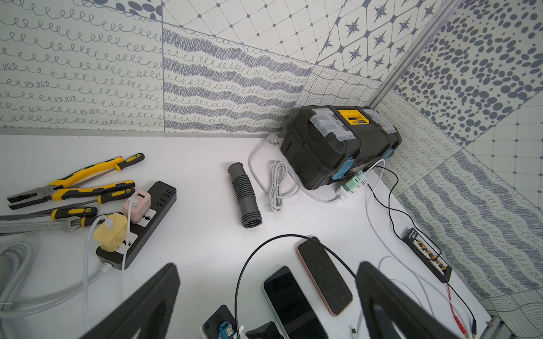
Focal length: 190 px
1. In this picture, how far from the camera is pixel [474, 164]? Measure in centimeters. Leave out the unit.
59.3
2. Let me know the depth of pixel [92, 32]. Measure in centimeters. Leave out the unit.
36.5
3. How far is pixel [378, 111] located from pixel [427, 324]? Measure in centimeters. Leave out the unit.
95.0
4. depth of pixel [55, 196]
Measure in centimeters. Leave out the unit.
34.6
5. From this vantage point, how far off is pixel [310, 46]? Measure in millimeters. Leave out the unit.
550
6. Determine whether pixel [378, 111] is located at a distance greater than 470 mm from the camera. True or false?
true
